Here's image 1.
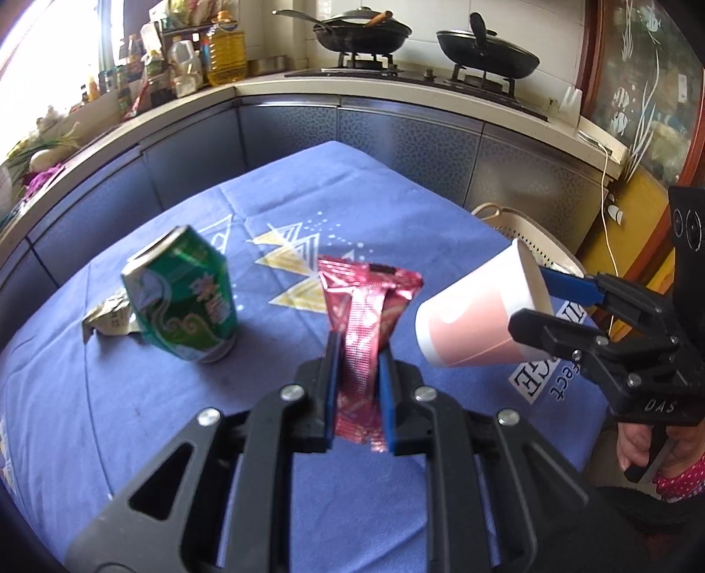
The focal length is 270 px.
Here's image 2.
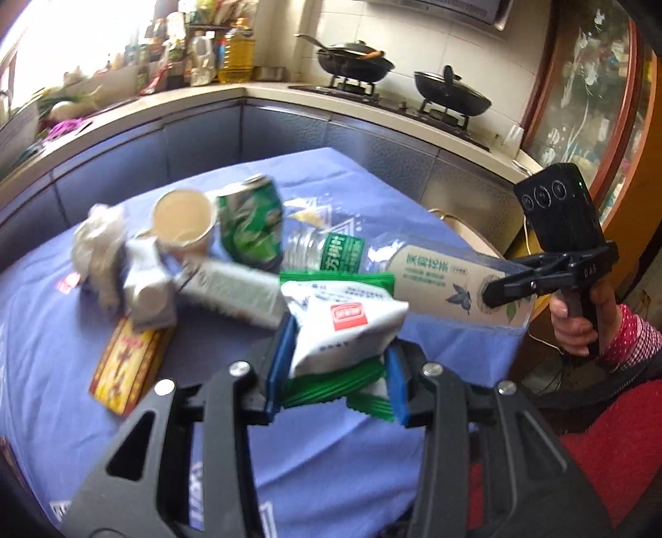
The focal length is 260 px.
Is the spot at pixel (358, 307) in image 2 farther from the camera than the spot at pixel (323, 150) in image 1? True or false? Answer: False.
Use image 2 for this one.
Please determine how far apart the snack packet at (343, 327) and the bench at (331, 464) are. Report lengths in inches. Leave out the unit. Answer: 6.8
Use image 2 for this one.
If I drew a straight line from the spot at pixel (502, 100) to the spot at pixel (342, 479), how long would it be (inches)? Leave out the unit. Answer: 54.7
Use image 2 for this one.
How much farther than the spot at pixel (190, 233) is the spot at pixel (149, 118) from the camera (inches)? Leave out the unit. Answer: 10.3
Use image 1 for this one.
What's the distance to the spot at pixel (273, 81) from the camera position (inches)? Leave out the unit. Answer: 23.5
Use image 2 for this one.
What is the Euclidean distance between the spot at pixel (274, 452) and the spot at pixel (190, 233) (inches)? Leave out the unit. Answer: 8.8
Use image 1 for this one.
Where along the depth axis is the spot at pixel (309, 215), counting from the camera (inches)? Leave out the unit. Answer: 12.6
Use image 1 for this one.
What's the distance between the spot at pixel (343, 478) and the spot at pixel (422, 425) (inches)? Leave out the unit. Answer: 5.2
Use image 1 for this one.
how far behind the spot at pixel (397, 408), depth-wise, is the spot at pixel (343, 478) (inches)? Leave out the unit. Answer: 3.1
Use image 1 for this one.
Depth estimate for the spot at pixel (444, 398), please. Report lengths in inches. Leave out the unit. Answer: 2.9
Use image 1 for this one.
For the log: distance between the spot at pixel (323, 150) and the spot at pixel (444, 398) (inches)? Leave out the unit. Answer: 17.6
